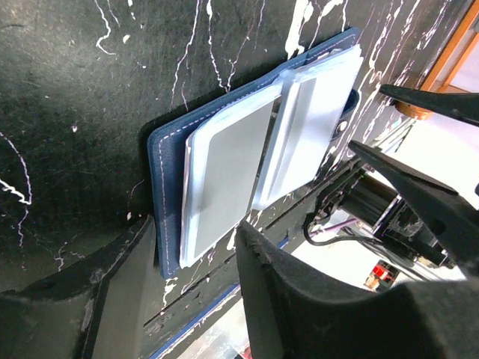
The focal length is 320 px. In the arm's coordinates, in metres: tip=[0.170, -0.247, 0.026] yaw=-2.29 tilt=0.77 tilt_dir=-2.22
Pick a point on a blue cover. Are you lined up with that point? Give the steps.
Blue cover: at (166, 141)
Going straight down, the gripper lands at: (188, 218)
Offset right in the picture ~ -0.004 m
Offset up in the picture ~ 0.046 m
Picture right, in the arm's axes = (cos(yaw), sin(yaw)) = (cos(-2.29), sin(-2.29)) = (-0.659, -0.752)
Picture up, in the arm's axes = (-sin(yaw), cos(yaw)) = (0.752, -0.659)
Move = offset right * picture right + offset up * picture up = -0.004 * (-0.659, -0.752) + 0.046 * (0.752, -0.659) = (0.037, -0.027) m
New position = tip + move = (0.170, -0.247) + (0.037, -0.027) = (0.207, -0.274) m
Length of the move = sqrt(0.037**2 + (-0.027)**2) = 0.046 m
Lined up (within 0.02 m)? 0.046 >= 0.02, so no
